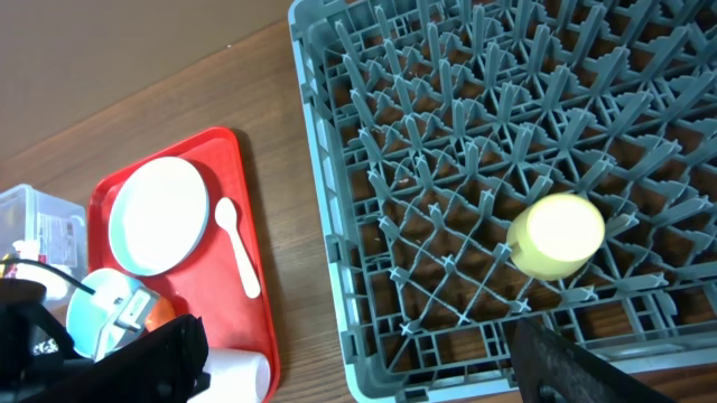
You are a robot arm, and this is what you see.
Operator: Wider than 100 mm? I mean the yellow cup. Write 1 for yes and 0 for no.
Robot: 0
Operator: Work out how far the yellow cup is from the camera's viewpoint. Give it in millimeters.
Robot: 293 mm
